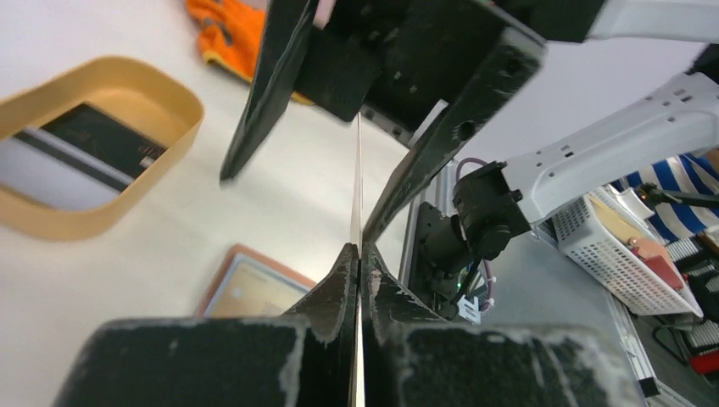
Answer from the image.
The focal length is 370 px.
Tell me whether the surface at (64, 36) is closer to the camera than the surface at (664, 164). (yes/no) Yes.
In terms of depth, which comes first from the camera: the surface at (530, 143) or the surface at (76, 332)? The surface at (76, 332).
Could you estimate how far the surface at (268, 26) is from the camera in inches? 6.3 inches.
